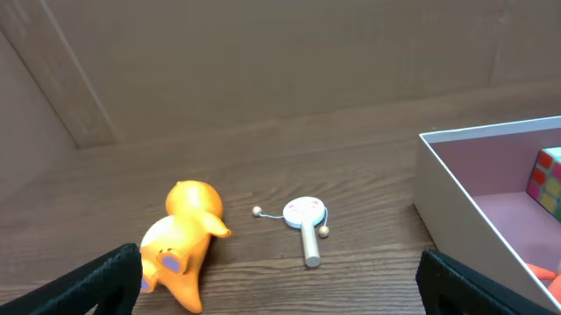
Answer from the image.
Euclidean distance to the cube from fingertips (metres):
0.33
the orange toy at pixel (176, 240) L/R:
left
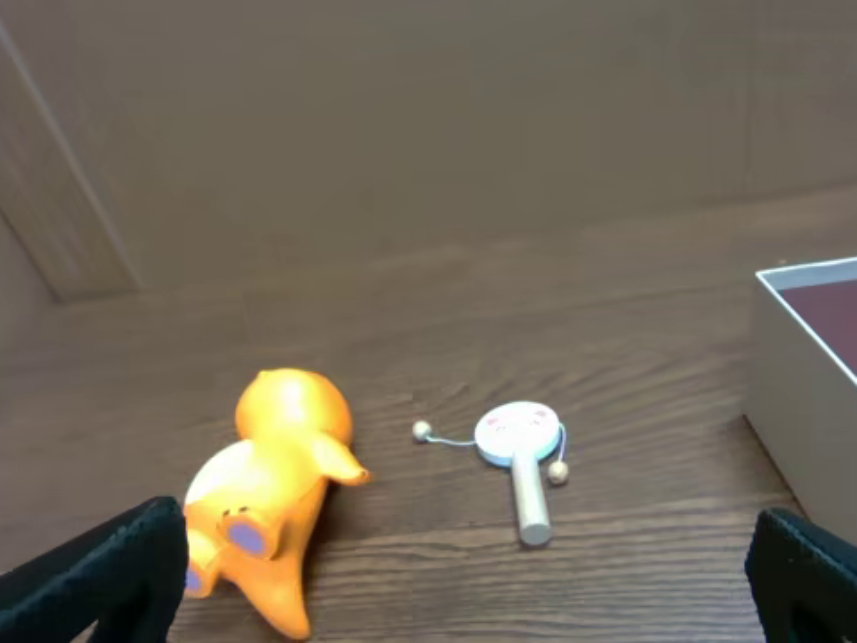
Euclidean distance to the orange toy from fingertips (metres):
0.18
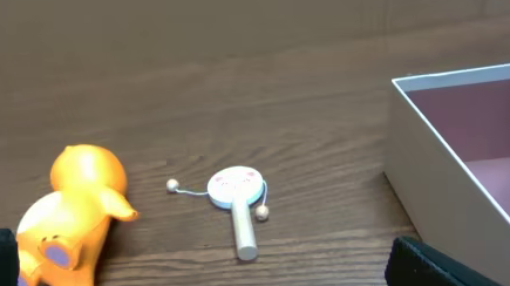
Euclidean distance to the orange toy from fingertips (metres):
0.18
